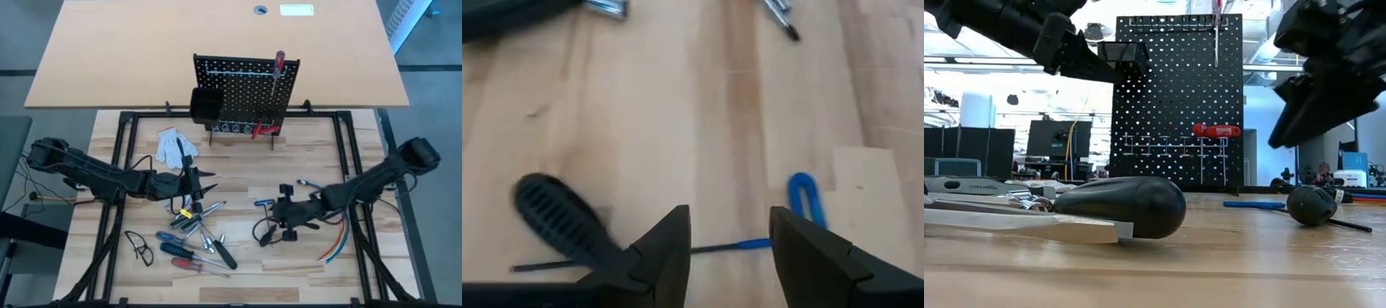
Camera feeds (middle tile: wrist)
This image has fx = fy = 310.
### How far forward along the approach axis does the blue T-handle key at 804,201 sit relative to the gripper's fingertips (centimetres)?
About 7.3 cm, forward only.

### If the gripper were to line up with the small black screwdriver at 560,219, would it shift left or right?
For the small black screwdriver at 560,219, it's left.

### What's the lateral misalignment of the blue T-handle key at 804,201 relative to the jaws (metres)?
From here, 0.051 m right.

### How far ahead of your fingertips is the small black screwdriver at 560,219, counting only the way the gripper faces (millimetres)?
Roughly 33 mm ahead of the tips.

